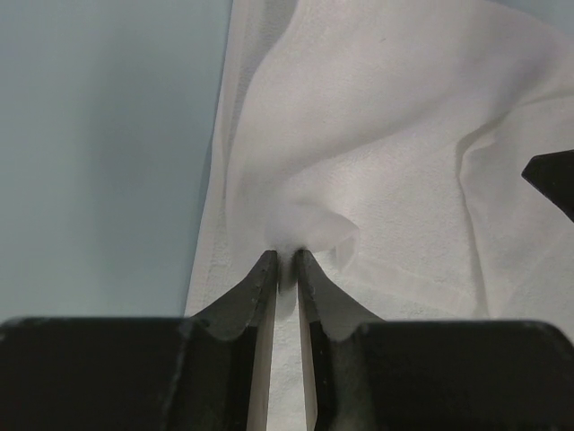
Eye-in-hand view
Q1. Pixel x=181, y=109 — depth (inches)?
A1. I'd say 6.5 in.

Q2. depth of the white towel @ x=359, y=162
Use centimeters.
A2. I'd estimate 18.5 cm.

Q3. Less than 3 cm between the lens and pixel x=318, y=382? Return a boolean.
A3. False

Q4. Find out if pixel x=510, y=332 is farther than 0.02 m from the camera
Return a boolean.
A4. True

